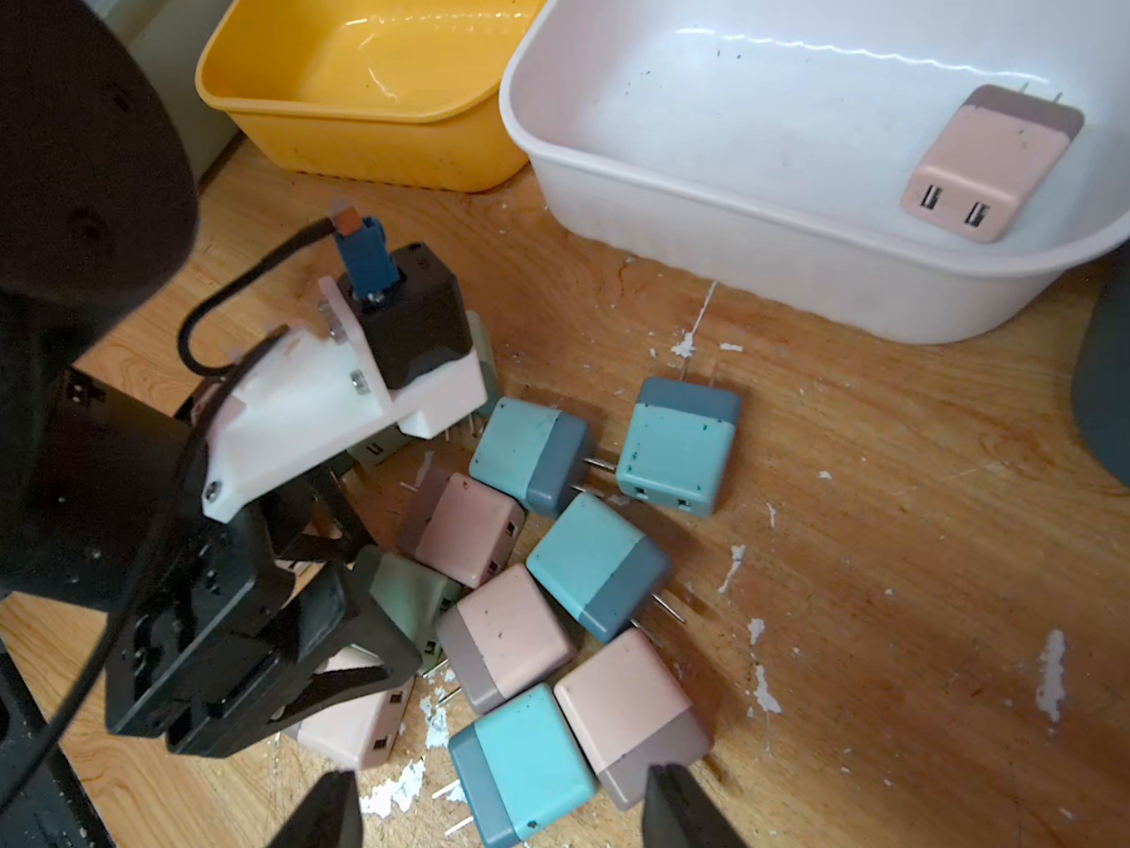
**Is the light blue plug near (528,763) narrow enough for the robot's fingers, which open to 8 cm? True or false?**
true

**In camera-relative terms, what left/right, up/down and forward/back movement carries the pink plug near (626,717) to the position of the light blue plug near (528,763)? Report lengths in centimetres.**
left: 3.4 cm, down: 1.7 cm and forward: 0.5 cm

